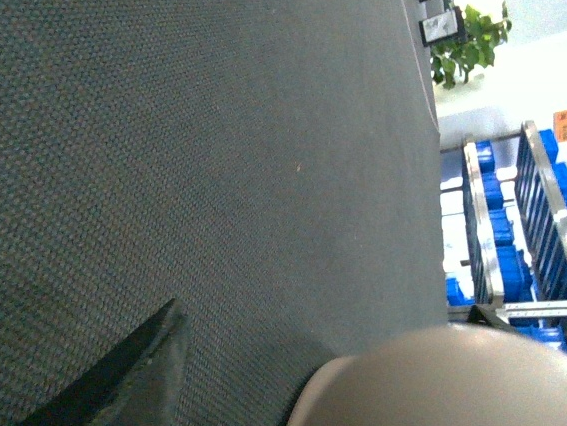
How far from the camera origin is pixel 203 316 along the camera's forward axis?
146mm

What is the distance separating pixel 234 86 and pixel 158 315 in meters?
0.13

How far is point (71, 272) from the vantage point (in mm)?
103

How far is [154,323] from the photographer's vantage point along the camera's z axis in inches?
3.77

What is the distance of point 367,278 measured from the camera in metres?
0.35

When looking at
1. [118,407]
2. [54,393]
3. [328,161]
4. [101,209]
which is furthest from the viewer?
[328,161]

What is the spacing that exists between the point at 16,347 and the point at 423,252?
67.4cm

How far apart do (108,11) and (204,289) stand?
3.89 inches

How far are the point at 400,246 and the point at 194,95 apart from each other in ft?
1.32

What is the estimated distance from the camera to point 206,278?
151mm

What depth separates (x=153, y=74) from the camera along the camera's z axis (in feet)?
0.47

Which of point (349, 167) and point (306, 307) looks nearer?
point (306, 307)

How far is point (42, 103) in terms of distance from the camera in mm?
104

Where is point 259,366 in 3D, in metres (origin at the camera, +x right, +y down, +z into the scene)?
(-0.010, 0.067, 0.173)

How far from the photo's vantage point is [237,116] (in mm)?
191

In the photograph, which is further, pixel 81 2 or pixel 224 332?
pixel 224 332

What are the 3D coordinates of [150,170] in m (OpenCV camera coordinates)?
(-0.044, -0.014, 0.133)

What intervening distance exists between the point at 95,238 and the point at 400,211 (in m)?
0.49

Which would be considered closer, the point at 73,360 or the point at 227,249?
the point at 73,360

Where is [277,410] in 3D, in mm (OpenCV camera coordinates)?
(-3, 90, 179)

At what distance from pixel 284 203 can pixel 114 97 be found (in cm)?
11.3

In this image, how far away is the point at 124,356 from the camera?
0.270ft

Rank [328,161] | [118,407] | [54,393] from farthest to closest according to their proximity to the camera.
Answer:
[328,161], [54,393], [118,407]
